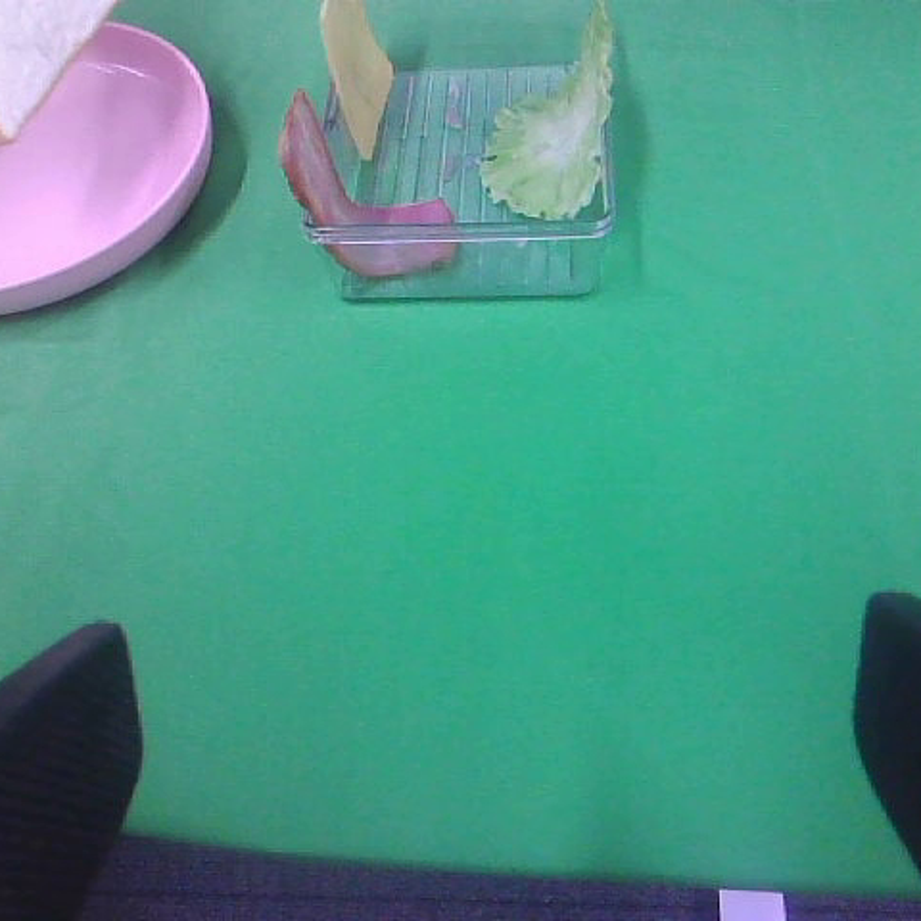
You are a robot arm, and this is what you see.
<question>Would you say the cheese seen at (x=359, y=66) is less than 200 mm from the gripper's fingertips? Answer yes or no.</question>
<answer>no</answer>
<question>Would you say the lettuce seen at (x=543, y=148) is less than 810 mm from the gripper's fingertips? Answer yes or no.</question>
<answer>yes</answer>
